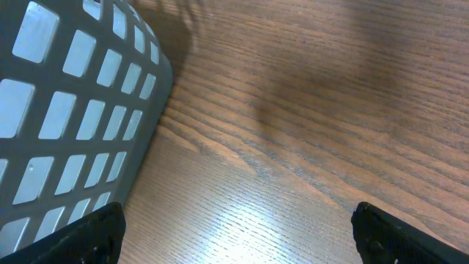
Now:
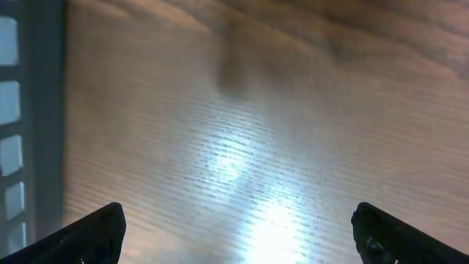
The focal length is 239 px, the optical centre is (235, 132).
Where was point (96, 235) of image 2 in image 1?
on the gripper
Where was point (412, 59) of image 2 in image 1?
[419, 227]
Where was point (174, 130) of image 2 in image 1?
[211, 244]
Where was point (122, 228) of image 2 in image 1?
on the gripper
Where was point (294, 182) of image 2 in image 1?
out of view
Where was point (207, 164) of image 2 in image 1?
out of view
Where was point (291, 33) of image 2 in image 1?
[319, 187]
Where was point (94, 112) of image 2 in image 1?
[148, 214]
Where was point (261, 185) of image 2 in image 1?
out of view
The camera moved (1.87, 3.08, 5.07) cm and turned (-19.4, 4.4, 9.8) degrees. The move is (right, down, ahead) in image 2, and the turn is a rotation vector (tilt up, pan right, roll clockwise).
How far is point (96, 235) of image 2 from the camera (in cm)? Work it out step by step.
In image 1: it moves with the camera, so can't triangulate
Depth ≈ 8.1 cm
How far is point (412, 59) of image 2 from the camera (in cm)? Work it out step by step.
In image 1: (419, 227)
Lens distortion: small
With the camera's turn undone = (419, 227) rotated by (19.4, -4.4, -9.8) degrees = (389, 112)
Disparity in y = 112 − 59 = 53 px
Pixels from centre = 112 − 132 = -20 px
Depth = (focal length × move down − pixels from centre × move ahead) ÷ disparity = (239 × 3.08 − (-20) × 5.07) ÷ 53 = (736.12 − (-101.4)) ÷ 53 = 837.52 ÷ 53 = 15.8 cm
